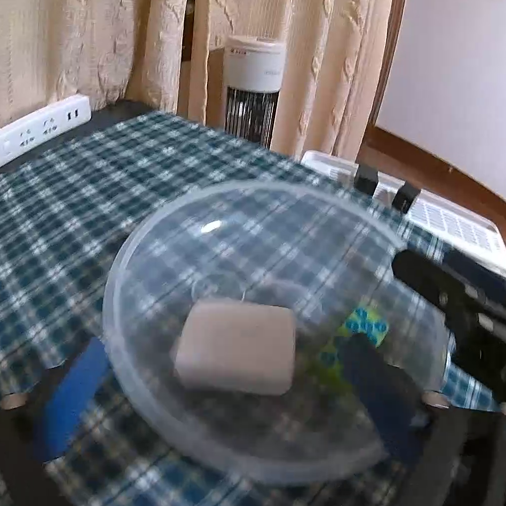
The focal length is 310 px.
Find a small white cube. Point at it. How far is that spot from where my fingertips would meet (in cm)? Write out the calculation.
Where the fingertips would meet: at (225, 328), depth ≈ 13.1 cm
Small white cube: at (231, 345), depth ≈ 15.6 cm
Forward = object depth - fingertip depth = 15.6 - 13.1 = 2.5 cm
Right of the fingertips ≈ 0.3 cm
Down from the fingertips ≈ 1.6 cm
Total distance = sqrt(forward^2 + right^2 + down^2) = sqrt(2.5^2 + 0.3^2 + 1.6^2) = 3.0 cm
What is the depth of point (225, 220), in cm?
26.4
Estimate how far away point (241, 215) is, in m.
0.271
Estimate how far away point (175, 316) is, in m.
0.201
